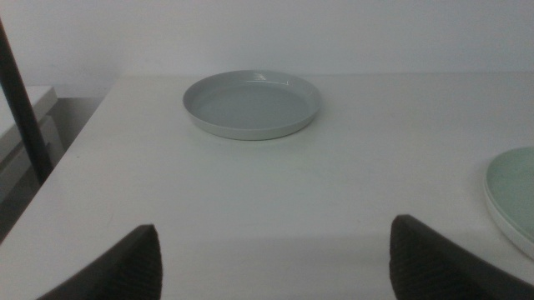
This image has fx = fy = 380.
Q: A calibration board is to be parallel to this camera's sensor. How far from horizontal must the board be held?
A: 58 deg
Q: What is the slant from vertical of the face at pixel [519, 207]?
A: 90 deg
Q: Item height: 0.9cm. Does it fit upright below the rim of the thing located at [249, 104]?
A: Yes
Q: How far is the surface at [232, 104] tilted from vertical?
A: 90 deg
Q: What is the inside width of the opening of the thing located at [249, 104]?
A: 17.7cm
